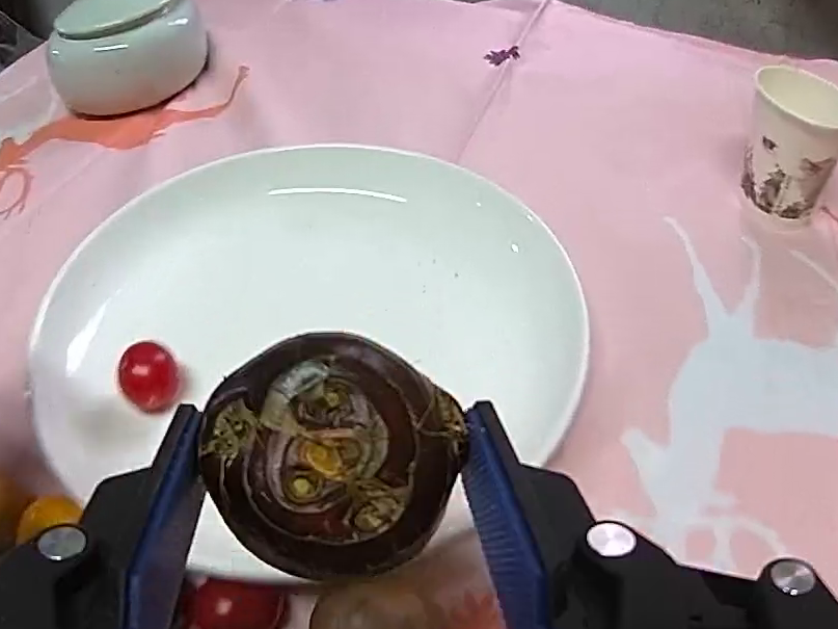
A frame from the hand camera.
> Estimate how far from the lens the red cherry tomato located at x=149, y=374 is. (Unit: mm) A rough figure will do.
264
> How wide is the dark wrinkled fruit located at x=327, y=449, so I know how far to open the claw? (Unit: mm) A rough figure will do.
44
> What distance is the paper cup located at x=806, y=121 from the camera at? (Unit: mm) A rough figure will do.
273
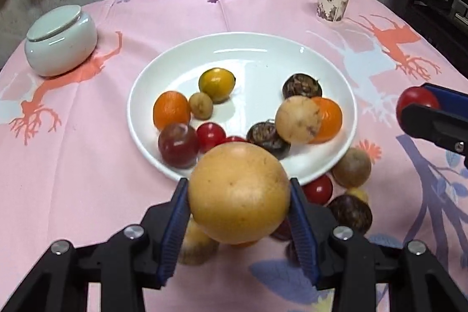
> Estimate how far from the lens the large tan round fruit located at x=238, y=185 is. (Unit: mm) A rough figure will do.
96
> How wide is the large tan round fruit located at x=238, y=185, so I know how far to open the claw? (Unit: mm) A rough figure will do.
43
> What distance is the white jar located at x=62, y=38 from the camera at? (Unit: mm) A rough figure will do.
315
